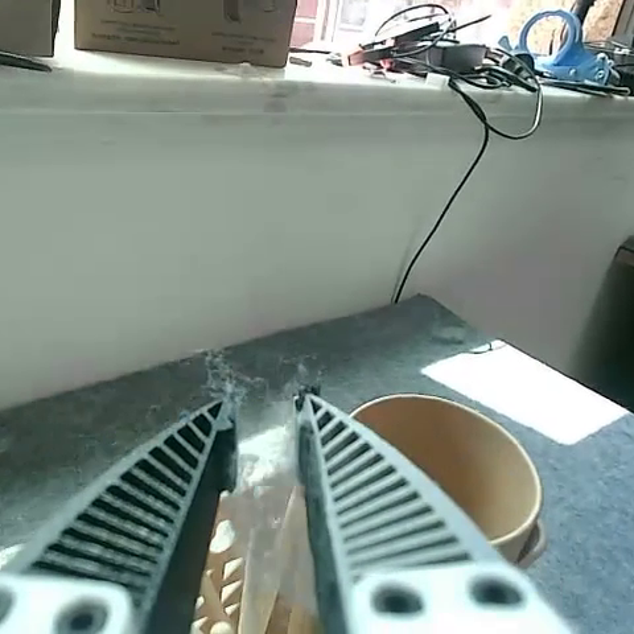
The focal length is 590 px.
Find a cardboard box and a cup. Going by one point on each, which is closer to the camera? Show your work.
Cardboard box: at (233, 32), depth ≈ 50.7 cm
Cup: at (462, 449), depth ≈ 25.4 cm
Comparison: 25.4 < 50.7
Closer to the camera: cup
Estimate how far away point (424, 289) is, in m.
0.786
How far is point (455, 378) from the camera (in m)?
0.645
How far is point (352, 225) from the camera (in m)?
0.647
